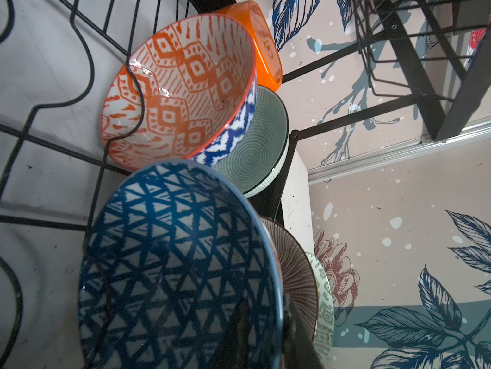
fingertip offset to the red-patterned bowl seen at (179, 88): Left 7.3 centimetres, up 7.5 centimetres and forward 14.3 centimetres
TCP-closest the dish rack seen at (26, 134) or the blue triangle-patterned bowl seen at (173, 262): The blue triangle-patterned bowl
Wrist image vertical direction from the gripper's centerline for the mint bowl seen at (255, 154): Up
sideways alignment to the striped bowl seen at (294, 273): Right 2.3 centimetres
